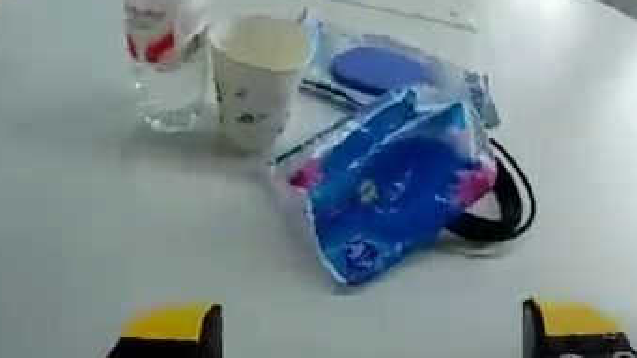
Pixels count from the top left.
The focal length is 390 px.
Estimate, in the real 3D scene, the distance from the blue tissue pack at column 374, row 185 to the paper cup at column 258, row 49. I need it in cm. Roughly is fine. 12 centimeters
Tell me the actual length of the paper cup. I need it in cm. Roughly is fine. 10 centimeters
